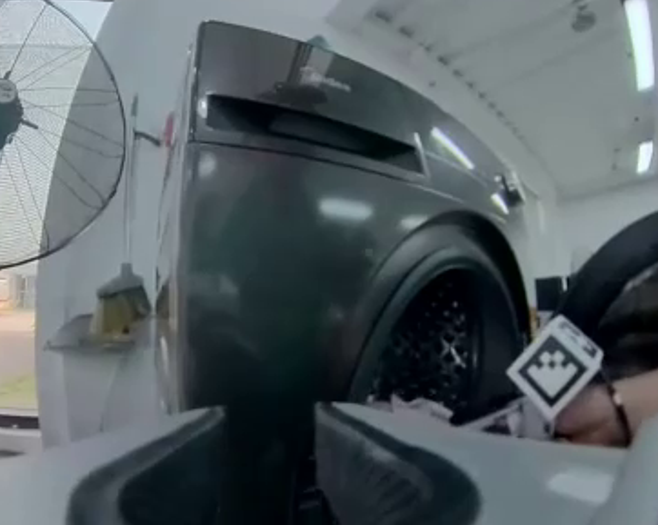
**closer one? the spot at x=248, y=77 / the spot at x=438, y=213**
the spot at x=248, y=77

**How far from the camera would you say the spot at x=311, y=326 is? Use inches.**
6.8 inches

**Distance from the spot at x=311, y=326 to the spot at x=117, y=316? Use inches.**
23.5 inches

